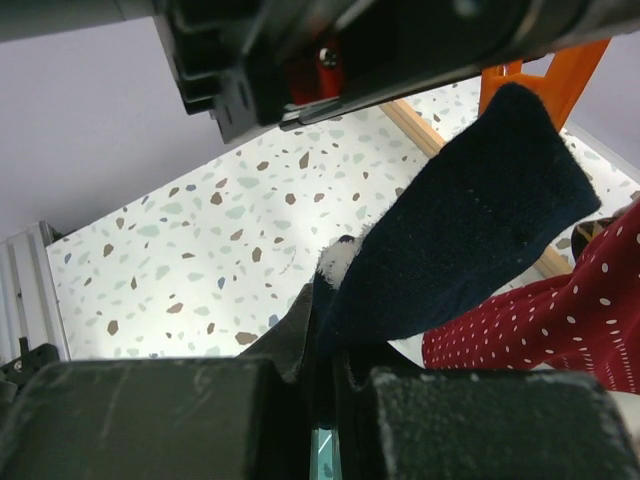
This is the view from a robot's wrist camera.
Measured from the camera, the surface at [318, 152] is 572 millimeters away.
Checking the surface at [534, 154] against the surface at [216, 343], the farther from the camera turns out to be the surface at [216, 343].
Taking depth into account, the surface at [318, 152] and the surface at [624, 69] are 389 millimeters apart.
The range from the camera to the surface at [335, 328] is 83 millimeters.
